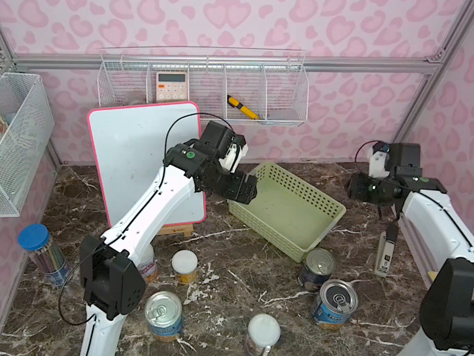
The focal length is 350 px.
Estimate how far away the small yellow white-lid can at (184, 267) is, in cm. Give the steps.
Physical size ≈ 9.0 cm
Endpoints: (184, 250), (184, 284)
Size in the image = 284 - 250 = 34 px
Distance = focal length * physical size / size in the image = 350 * 9.0 / 34 = 92.6 cm
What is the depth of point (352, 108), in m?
1.11
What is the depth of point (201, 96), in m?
1.05
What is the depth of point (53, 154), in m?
1.22
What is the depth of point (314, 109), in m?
1.11
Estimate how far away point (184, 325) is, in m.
0.87
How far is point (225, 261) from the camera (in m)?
0.99
